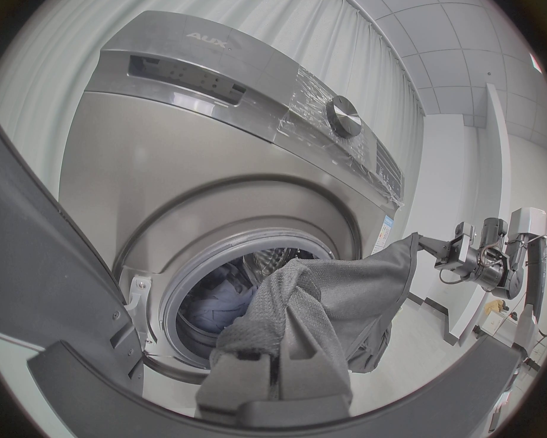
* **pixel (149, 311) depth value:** 0.14 m.
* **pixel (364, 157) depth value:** 0.21 m.
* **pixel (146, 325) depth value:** 0.14 m.
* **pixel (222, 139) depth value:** 0.13 m.
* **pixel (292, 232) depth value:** 0.20 m.
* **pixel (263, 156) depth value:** 0.15 m.
